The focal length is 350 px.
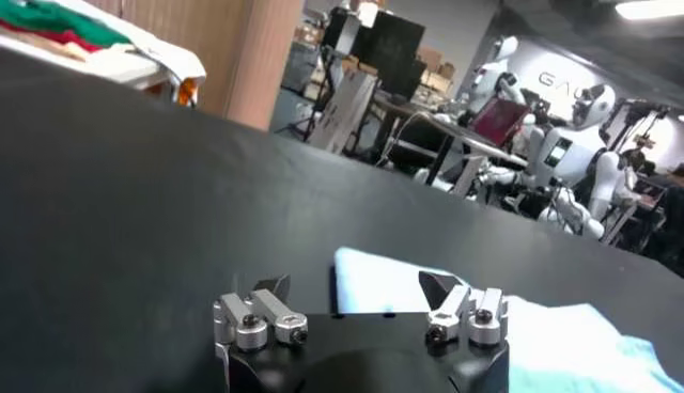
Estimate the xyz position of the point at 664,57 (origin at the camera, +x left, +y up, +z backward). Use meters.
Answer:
(-4.918, 2.141, -5.321)

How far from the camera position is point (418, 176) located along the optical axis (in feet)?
10.709

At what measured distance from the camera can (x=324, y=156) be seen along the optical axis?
22.21 inches

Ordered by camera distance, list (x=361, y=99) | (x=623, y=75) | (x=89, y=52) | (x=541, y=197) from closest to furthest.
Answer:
(x=89, y=52) < (x=541, y=197) < (x=361, y=99) < (x=623, y=75)

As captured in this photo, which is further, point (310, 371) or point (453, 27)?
point (453, 27)

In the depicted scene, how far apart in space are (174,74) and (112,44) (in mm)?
137

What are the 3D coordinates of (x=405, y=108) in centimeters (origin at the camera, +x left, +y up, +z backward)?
(-42.0, 59.0, -232.8)

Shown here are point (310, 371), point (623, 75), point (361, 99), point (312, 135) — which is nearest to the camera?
point (310, 371)

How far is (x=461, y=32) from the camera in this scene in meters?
6.259

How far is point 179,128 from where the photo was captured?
0.445 meters

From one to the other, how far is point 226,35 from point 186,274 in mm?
1705

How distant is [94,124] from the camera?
37.1 cm

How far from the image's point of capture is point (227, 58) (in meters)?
1.717

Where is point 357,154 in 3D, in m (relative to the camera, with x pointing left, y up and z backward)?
(-0.106, 0.302, -2.464)

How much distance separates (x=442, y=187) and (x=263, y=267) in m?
2.760

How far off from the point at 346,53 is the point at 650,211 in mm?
2850

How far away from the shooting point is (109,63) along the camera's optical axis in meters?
0.596

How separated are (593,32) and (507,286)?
7.138 m

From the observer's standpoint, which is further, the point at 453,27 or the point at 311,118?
the point at 453,27

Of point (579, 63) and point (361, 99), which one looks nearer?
point (361, 99)

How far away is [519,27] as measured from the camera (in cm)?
603.5

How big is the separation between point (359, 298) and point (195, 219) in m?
0.150

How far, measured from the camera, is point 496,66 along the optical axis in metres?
2.754
